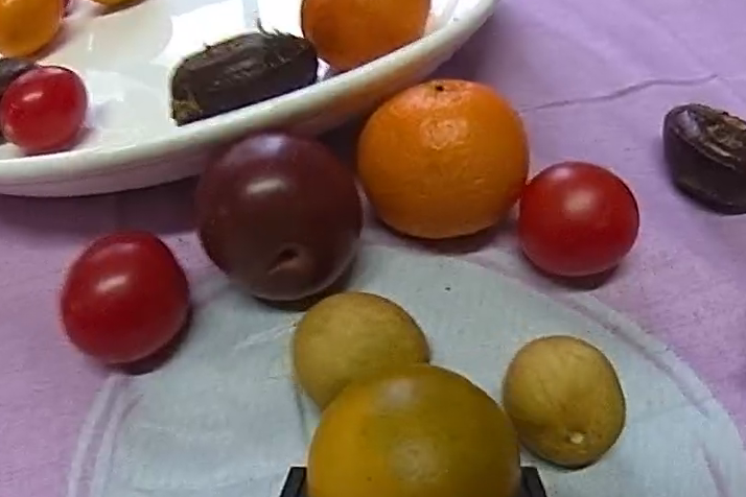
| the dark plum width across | 0.039 meters |
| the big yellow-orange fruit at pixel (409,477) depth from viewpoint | 0.097 meters |
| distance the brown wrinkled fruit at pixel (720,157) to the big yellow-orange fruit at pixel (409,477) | 0.142 meters |
